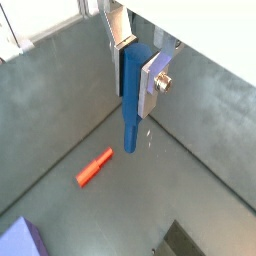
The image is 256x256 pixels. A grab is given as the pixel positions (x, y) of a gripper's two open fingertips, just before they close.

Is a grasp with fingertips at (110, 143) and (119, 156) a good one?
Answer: No

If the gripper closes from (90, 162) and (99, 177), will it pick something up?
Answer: Yes

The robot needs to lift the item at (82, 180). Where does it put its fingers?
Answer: [[89, 157], [103, 180]]

